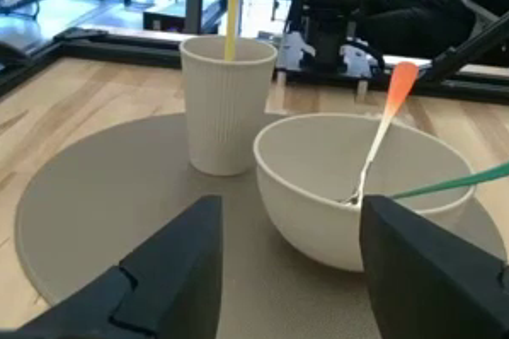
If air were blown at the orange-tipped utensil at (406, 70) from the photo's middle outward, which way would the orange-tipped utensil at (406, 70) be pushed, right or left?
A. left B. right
B
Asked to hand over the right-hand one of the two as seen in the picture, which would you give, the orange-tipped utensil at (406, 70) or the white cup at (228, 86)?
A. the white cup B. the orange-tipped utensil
B
